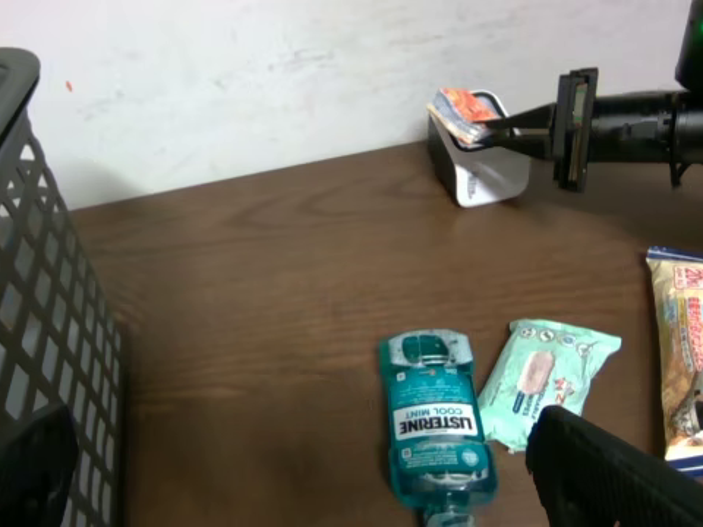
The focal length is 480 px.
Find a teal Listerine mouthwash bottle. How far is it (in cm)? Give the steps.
Position in the image: (443, 469)
Edge pixels: (390, 433), (479, 423)
Size in pixels = √((479 − 390)² + (433 − 423)²) = 90 px
Actual size ≈ 6.4 cm
Depth = focal length × actual size ÷ size in pixels = 480 × 6.4 ÷ 90 = 34.1 cm
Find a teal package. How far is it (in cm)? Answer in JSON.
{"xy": [552, 357], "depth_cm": 37.0}
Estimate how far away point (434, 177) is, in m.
0.606
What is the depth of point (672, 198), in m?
0.521
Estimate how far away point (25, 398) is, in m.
0.240
